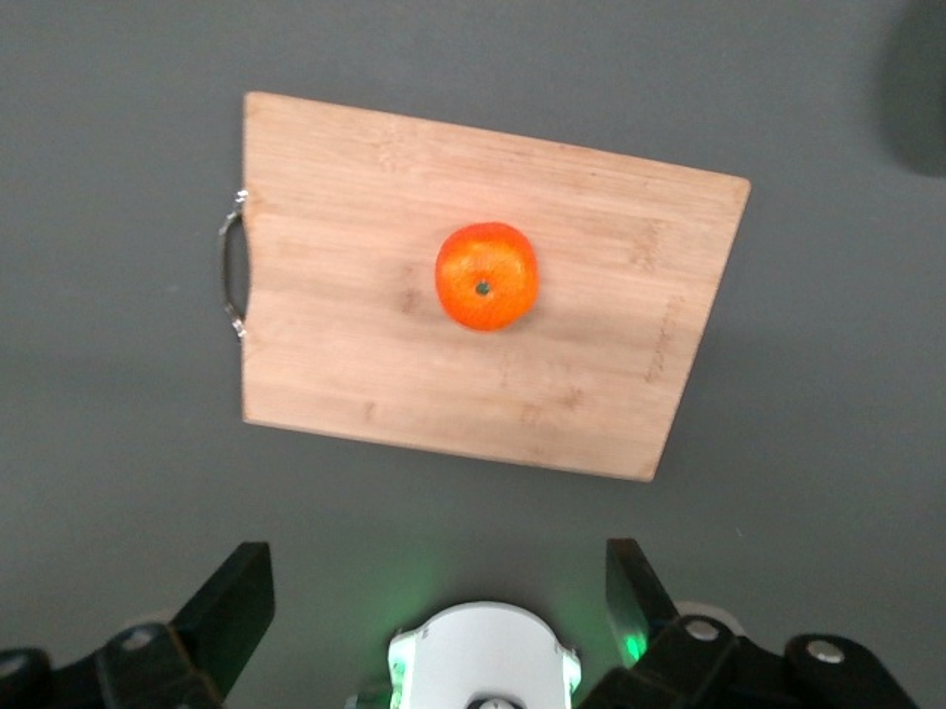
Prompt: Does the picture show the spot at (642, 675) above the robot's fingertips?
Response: No

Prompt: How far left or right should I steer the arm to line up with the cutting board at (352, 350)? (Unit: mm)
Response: Left 82 millimeters

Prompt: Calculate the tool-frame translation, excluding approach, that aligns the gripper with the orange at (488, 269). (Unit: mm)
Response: Right 17 millimeters, up 101 millimeters

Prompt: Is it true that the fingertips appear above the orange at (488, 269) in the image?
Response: No

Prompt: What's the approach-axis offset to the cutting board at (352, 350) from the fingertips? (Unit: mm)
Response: 264 millimeters

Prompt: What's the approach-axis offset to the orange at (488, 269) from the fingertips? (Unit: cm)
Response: 18.7 centimeters

